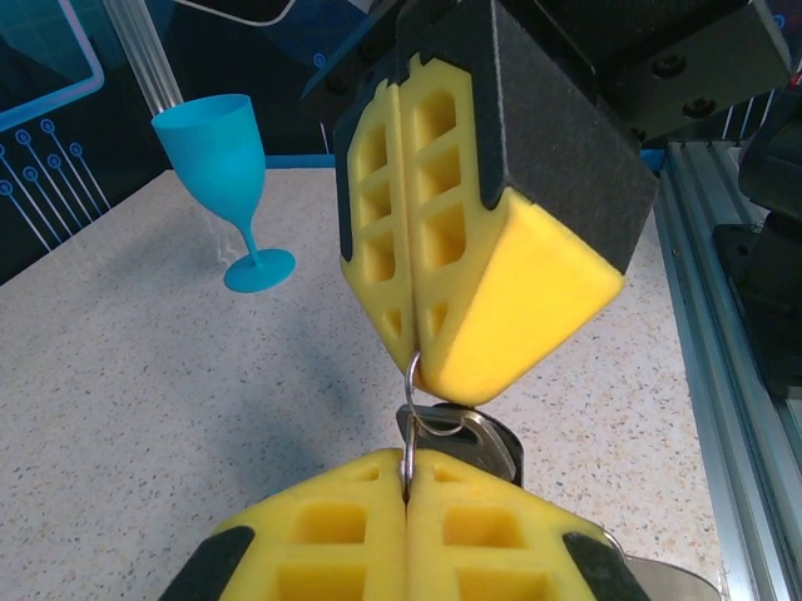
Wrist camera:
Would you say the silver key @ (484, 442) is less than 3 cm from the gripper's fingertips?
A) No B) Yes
B
